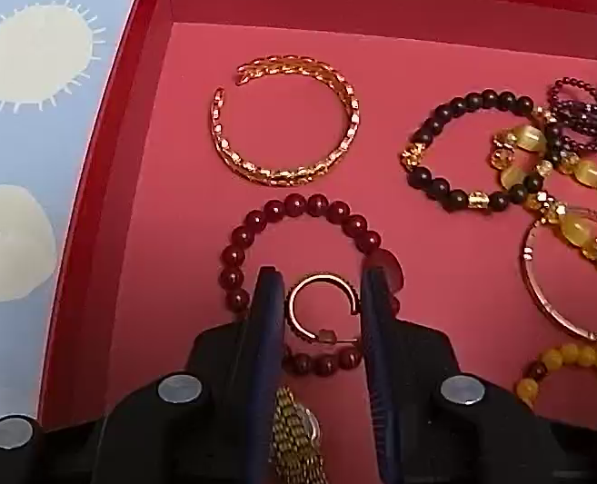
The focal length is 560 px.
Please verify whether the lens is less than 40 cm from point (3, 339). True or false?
true
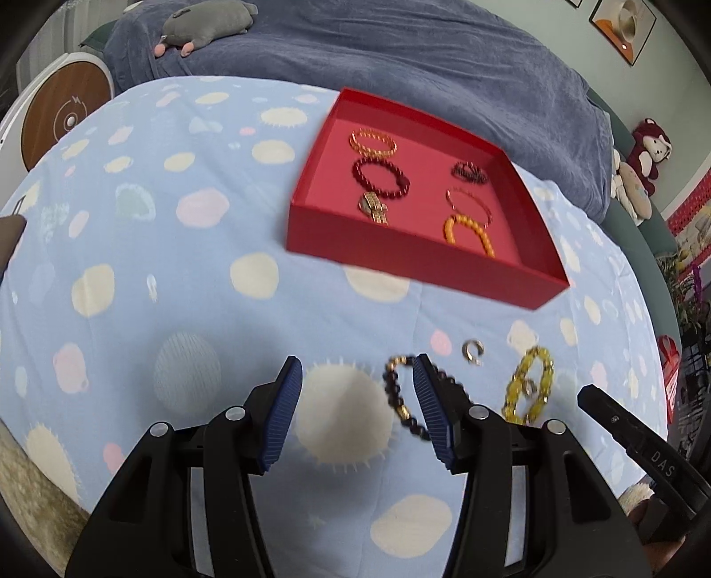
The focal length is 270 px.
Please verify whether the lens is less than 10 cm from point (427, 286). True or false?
false
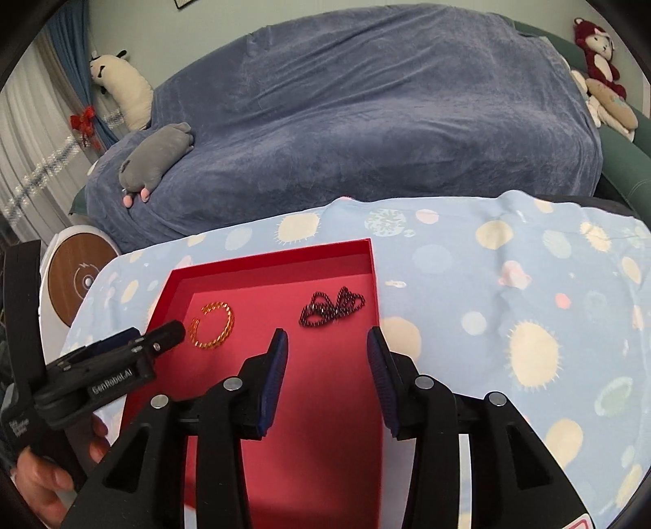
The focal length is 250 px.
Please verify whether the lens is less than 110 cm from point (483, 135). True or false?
true
